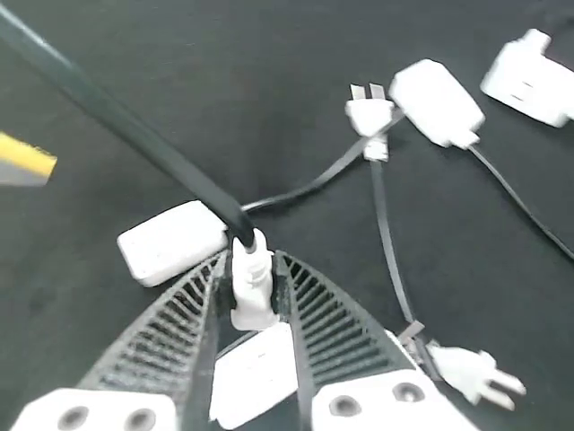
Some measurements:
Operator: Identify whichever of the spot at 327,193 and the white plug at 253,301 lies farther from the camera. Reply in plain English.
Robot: Probably the spot at 327,193.
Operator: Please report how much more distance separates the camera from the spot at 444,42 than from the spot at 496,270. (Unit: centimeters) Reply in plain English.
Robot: 7.0 centimetres behind.
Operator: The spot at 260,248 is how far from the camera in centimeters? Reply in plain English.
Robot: 12.2 centimetres or so.
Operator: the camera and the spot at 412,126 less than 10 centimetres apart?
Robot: No
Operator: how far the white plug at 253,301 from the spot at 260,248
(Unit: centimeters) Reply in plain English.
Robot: They're about 1.7 centimetres apart.
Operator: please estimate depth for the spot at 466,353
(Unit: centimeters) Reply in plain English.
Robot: About 20.0 centimetres.
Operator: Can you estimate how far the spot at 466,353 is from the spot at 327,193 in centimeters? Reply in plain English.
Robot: Estimated: 11.4 centimetres.
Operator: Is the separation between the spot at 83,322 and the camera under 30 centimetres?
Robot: Yes
